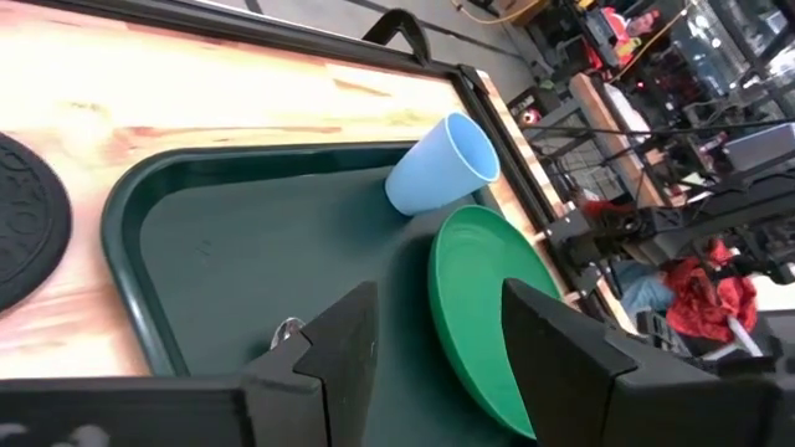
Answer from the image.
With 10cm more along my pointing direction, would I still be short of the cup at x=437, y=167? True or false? True.
